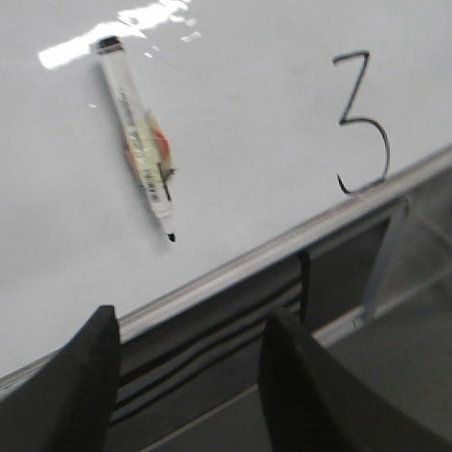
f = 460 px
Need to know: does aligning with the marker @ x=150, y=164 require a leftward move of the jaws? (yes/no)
yes

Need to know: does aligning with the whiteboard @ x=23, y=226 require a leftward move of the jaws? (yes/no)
yes

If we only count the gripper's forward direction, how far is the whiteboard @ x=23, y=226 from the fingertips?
18.6 cm

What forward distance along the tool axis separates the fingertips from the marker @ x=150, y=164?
20.3 cm

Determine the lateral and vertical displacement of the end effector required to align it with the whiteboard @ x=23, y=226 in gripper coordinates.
left by 10.8 cm, down by 4.7 cm

